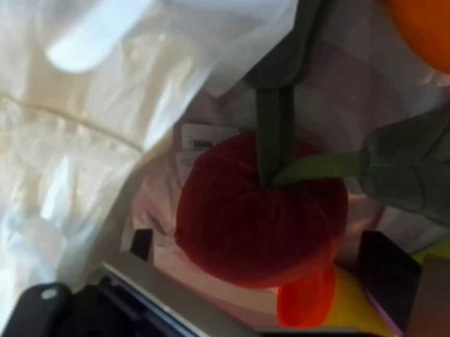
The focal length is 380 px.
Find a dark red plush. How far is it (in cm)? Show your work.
Position in the image: (261, 230)
Edges: (192, 170), (331, 266)
Size in pixels = √((331 - 192)² + (266 - 170)²) = 169 px
True size ≈ 8.1 cm
Distance = focal length × true size / size in pixels = 380 × 8.1 / 169 = 18.2 cm
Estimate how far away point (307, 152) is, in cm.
18.9
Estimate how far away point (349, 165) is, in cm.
16.1
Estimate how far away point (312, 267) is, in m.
0.177
